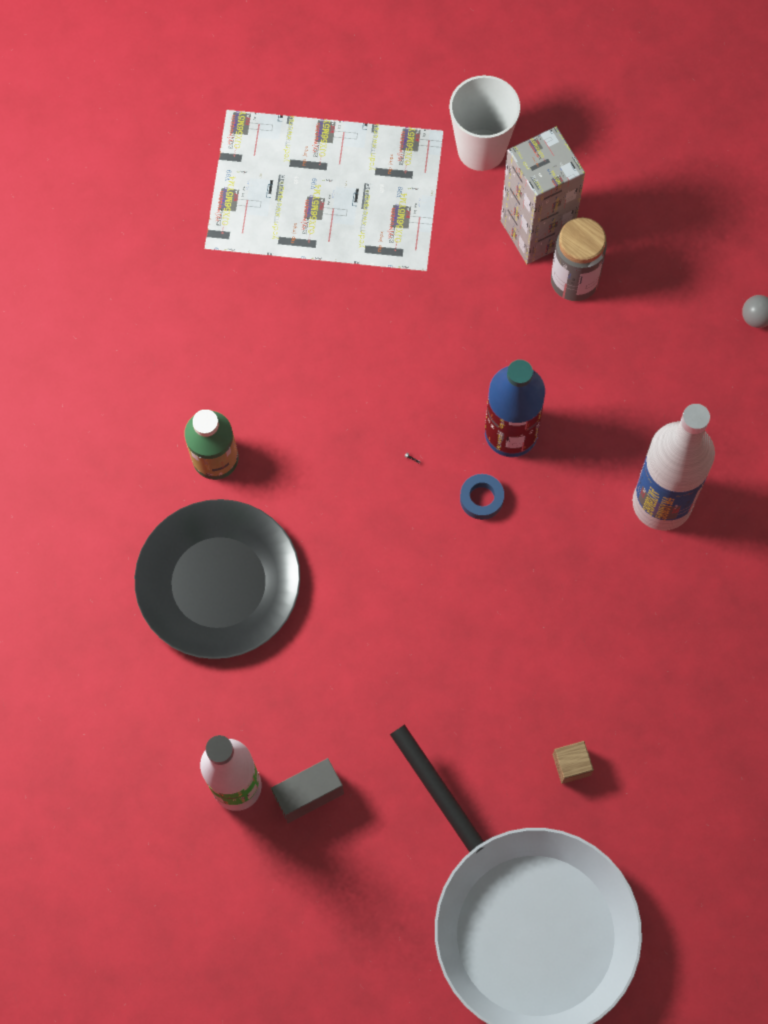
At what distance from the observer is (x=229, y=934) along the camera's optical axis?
2272 millimetres

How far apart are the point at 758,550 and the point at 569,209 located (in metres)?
0.495

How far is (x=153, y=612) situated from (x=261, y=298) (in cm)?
45.1

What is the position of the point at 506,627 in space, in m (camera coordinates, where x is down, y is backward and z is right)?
(0.144, -2.386, 0.152)

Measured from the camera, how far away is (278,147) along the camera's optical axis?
8.530 feet

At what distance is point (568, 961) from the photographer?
225.3 cm

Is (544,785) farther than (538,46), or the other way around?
(538,46)

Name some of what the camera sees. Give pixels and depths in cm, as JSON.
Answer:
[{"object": "box", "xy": [540, 193], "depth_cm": 235.8}, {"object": "ball", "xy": [756, 311], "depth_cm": 247.2}]

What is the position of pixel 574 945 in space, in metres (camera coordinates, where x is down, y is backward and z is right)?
(0.511, -2.259, 0.224)

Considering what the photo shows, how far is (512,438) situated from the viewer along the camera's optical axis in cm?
239.1

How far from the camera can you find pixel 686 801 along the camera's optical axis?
2315 mm

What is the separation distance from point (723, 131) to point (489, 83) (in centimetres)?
33.7

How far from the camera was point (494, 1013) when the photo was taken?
221.6cm

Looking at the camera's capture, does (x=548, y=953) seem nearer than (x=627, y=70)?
Yes

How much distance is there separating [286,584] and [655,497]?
46.8 cm

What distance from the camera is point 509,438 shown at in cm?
239.2

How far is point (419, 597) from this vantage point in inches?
94.45

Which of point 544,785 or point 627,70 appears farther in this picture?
point 627,70
